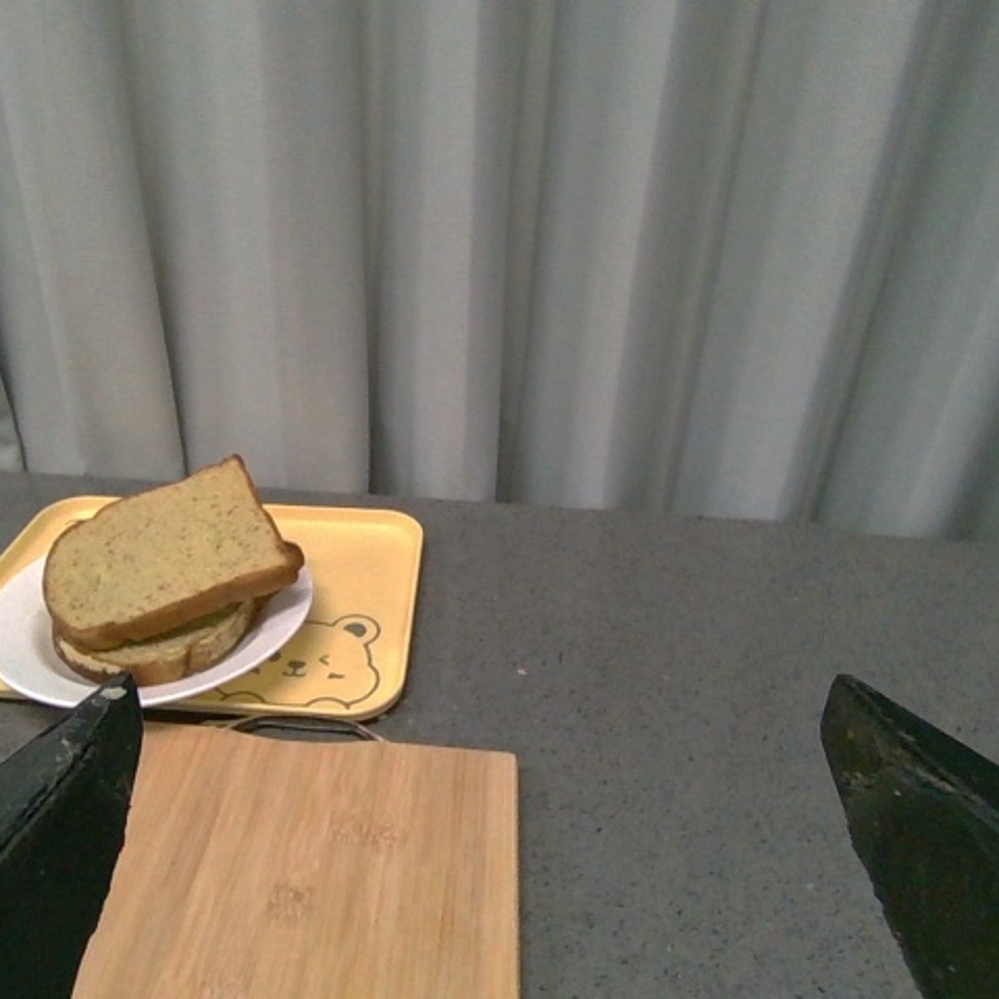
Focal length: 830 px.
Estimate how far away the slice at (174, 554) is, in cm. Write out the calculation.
Actual size ≈ 13.8 cm
Endpoints: (47, 604), (270, 518)
Apparent size = sqrt((270 - 47)^2 + (604 - 518)^2) = 239 px
Distance from the camera = focal length * actual size / apparent size = 830 * 13.8 / 239 = 47.9 cm
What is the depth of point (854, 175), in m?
0.556
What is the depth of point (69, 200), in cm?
59.3
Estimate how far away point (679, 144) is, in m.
0.575
